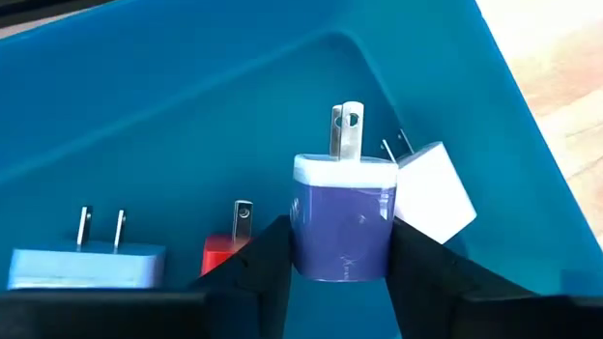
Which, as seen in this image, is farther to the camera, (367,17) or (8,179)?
(367,17)

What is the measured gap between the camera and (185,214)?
15.0 centimetres

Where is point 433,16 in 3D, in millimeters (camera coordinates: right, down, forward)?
(60, -69, 140)

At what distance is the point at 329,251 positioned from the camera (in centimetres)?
8.6

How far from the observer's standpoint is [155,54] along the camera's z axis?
118 mm

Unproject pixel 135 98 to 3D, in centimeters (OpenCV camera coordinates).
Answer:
(-7.3, -3.1, 13.8)

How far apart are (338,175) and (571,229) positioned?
11.7 centimetres

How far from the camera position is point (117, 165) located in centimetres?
14.4

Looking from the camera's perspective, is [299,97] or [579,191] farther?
[579,191]

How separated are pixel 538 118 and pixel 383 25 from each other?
13.8cm

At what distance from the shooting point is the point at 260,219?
0.159 metres

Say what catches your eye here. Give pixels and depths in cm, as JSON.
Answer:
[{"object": "light blue block", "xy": [86, 265], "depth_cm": 11.9}]

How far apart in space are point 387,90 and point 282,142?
71mm

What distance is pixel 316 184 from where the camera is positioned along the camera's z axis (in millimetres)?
84

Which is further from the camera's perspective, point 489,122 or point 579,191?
point 579,191

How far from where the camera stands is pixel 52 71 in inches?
3.87

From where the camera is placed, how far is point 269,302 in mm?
66
